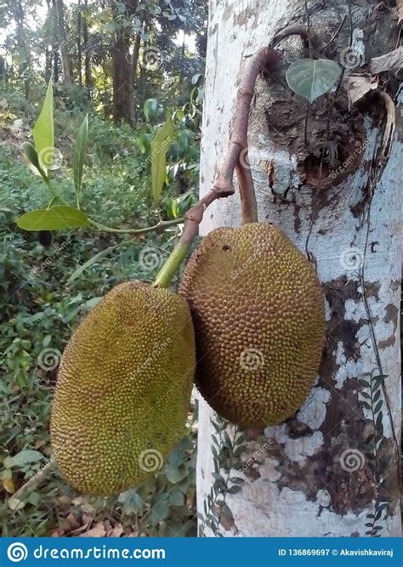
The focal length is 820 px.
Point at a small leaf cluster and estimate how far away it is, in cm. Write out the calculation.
Position in the image: (374, 444)
Edge pixels: (372, 371), (377, 535)
Apparent span = √((377 - 372)² + (535 - 371)²) = 164 px
Real span ≈ 29.5 cm
Depth = focal length · real span / apparent span = 820 · 29.5 / 164 = 147.5 cm
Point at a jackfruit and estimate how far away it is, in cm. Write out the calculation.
Position in the image: (123, 388)
Edge pixels: (91, 492), (156, 288)
Apparent span = √((156 - 91)² + (492 - 288)²) = 214 px
Real span ≈ 33.4 cm
Depth = focal length · real span / apparent span = 820 · 33.4 / 214 = 128.0 cm
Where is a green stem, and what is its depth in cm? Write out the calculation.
Position in the image: (135, 230)
Edge pixels: (91, 227), (184, 220)
Apparent span = √((184 - 91)² + (227 - 220)²) = 93 px
Real span ≈ 16.9 cm
Depth = focal length · real span / apparent span = 820 · 16.9 / 93 = 149.0 cm
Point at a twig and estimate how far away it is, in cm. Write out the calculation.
Position in the image: (372, 185)
Edge pixels: (380, 93), (398, 458)
Apparent span = √((398 - 380)² + (458 - 93)²) = 365 px
Real span ≈ 61.2 cm
Depth = focal length · real span / apparent span = 820 · 61.2 / 365 = 137.5 cm
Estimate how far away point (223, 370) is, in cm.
130.4
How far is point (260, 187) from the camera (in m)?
1.423
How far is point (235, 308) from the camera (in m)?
1.290
